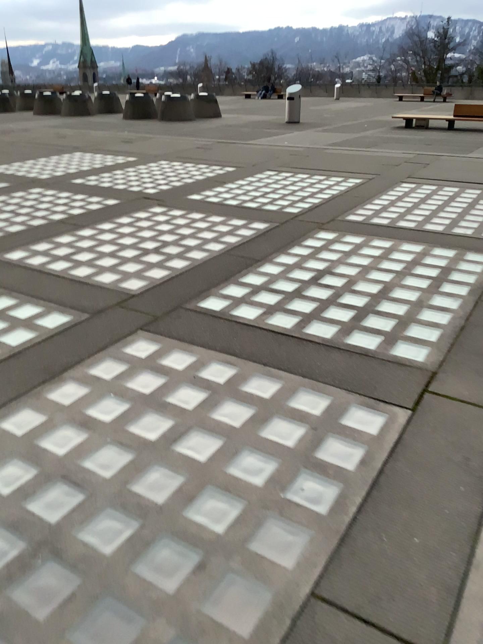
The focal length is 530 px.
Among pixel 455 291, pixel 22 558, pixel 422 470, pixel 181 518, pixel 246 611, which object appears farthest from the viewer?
pixel 455 291

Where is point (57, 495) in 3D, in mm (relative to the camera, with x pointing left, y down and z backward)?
(690, 682, -2016)

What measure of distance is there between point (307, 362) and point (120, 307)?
4.57 ft

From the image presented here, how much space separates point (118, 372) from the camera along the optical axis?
2.84 metres

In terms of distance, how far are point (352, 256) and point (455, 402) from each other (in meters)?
2.10

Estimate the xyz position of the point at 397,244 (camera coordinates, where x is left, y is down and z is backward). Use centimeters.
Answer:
(-138, -62, -469)

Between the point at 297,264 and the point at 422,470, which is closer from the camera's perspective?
the point at 422,470

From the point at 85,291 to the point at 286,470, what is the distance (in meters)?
2.29

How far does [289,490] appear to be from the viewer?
204 centimetres

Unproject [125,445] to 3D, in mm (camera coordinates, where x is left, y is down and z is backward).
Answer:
(492, 559, -2287)

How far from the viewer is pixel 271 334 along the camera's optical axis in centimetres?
322

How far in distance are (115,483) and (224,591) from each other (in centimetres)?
64

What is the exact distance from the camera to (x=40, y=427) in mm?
2406

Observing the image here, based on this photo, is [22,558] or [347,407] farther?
[347,407]

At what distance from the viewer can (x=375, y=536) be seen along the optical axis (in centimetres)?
183

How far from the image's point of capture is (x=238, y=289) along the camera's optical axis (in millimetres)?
3869

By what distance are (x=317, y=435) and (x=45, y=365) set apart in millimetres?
1531

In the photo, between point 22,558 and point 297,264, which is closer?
point 22,558

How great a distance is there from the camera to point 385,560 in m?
1.73

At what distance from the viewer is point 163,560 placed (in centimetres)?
174

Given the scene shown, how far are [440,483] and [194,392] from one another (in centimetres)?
120

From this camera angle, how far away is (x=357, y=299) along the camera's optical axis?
3693mm

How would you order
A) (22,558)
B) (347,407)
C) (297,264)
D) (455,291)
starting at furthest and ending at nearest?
(297,264)
(455,291)
(347,407)
(22,558)
